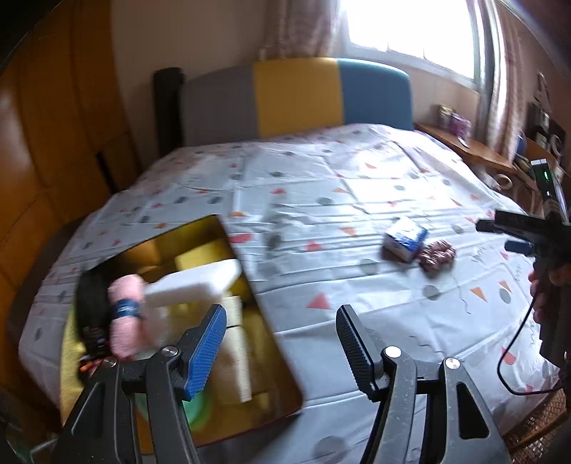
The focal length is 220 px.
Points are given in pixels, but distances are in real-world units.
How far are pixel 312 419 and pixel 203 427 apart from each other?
0.103 metres

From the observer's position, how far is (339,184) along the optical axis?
455 millimetres

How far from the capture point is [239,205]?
410 mm

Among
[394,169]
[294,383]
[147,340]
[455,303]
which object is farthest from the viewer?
[394,169]

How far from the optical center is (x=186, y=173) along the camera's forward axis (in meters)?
0.555

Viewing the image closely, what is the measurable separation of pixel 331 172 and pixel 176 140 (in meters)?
0.868

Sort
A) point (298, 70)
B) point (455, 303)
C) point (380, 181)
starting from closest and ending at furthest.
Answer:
point (455, 303) → point (380, 181) → point (298, 70)

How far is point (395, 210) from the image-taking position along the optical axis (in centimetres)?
37.6

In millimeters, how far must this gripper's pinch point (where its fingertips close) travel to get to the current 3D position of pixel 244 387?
81

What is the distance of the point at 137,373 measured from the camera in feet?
0.199

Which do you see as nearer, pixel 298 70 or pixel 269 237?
pixel 269 237

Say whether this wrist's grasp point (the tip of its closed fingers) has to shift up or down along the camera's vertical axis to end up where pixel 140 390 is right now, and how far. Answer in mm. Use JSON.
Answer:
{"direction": "down", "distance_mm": 19}

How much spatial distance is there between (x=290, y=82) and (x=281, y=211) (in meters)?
0.749

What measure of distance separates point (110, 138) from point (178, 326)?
4.308 ft

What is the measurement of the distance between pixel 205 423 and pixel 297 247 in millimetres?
255

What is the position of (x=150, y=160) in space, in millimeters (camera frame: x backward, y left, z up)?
(-1214, 885, 604)

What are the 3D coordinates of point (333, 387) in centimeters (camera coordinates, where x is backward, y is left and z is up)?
(-17.2, -4.9, -13.0)

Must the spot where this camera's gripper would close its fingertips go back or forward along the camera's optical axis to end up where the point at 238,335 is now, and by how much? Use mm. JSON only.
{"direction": "forward", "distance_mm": 45}

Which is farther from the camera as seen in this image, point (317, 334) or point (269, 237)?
point (269, 237)

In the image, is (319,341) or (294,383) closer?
(294,383)

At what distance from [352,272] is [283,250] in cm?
10.2

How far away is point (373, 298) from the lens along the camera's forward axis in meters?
0.244

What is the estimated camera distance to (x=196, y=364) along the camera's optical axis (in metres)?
0.071

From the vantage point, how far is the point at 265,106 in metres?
0.806

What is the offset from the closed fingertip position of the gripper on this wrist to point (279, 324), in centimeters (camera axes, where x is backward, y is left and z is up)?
(-10.1, 0.0, -4.7)

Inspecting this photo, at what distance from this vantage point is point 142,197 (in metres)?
0.523

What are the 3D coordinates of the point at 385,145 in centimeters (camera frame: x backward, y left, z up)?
(-58.2, -33.1, 33.0)
